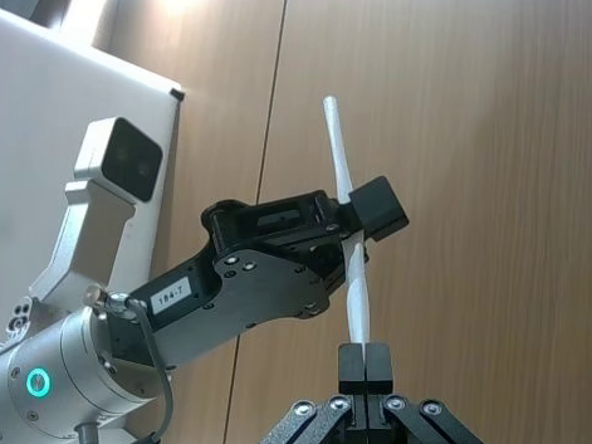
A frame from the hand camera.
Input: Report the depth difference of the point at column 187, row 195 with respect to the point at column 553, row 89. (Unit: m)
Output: ~0.388 m
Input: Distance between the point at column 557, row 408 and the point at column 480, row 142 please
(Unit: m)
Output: ~0.194 m
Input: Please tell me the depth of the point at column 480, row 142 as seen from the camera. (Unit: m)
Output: ~0.367 m
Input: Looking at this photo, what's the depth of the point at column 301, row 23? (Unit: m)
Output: ~0.566 m
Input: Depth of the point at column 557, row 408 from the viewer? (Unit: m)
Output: ~0.297 m
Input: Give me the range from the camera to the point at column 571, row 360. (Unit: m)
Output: ~0.295 m
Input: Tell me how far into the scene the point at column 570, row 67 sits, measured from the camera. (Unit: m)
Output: ~0.324 m
